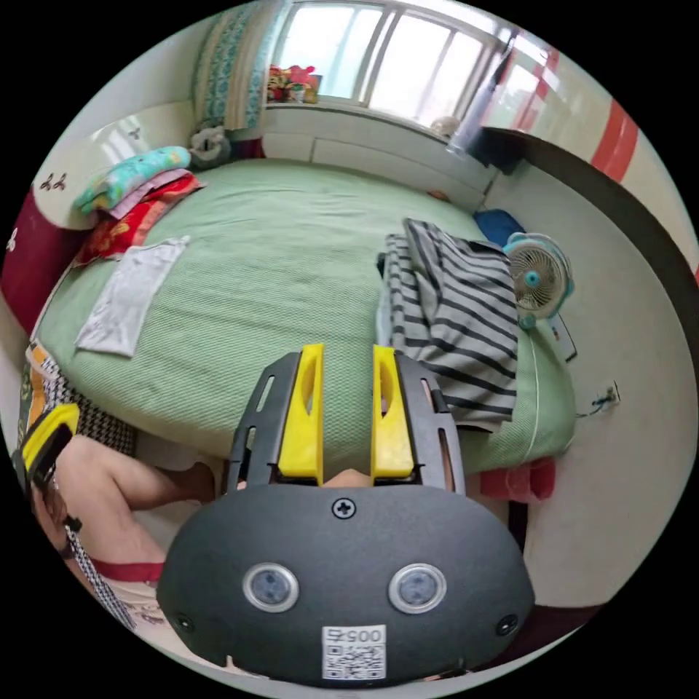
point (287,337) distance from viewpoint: 14.2 inches.
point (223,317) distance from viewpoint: 13.6 inches.
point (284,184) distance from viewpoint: 28.0 inches.
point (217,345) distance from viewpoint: 12.4 inches.
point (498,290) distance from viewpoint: 12.9 inches.
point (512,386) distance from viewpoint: 11.6 inches.
